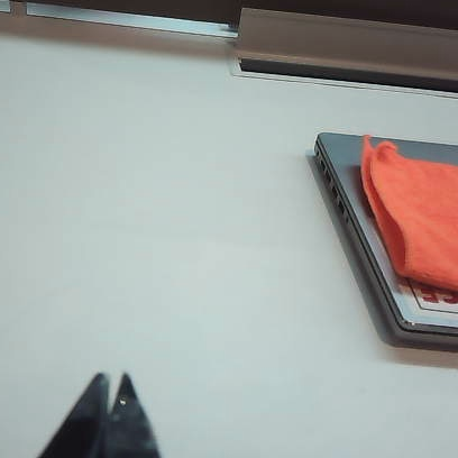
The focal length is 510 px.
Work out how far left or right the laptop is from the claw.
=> 15.3 centimetres to the right
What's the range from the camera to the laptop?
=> About 28.5 centimetres
